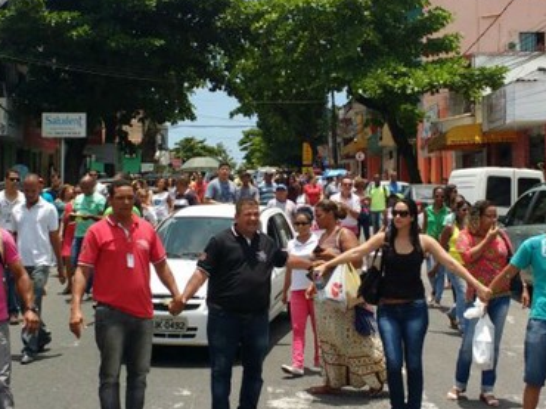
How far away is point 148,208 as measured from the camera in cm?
1516

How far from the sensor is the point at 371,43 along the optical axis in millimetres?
33886

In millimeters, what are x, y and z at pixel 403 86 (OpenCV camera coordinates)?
(4794, -4335, 32303)

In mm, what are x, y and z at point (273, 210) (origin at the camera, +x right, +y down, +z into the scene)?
(9, 70, 10761)

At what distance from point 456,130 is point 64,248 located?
25.4 m

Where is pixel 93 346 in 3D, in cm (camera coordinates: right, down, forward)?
(-198, 156, 981)

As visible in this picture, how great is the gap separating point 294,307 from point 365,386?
107cm

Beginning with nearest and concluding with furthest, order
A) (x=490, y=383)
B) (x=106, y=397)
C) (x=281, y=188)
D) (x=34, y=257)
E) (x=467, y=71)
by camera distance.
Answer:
(x=106, y=397)
(x=490, y=383)
(x=34, y=257)
(x=281, y=188)
(x=467, y=71)

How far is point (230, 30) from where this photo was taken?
36340mm

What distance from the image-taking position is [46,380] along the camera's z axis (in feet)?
26.7

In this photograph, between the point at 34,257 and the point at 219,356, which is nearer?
the point at 219,356

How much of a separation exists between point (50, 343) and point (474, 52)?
4270 cm

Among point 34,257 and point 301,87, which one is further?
point 301,87

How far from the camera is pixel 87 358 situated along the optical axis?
913 centimetres

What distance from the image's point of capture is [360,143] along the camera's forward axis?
63.6m

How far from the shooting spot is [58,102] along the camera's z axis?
3719 centimetres

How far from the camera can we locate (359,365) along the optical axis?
745cm

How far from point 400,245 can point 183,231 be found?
4.25 meters

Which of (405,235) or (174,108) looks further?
(174,108)

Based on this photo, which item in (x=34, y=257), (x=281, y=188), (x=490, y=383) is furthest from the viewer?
(x=281, y=188)

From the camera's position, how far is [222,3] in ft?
116

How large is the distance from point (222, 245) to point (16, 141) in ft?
121

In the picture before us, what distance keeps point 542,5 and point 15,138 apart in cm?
2908
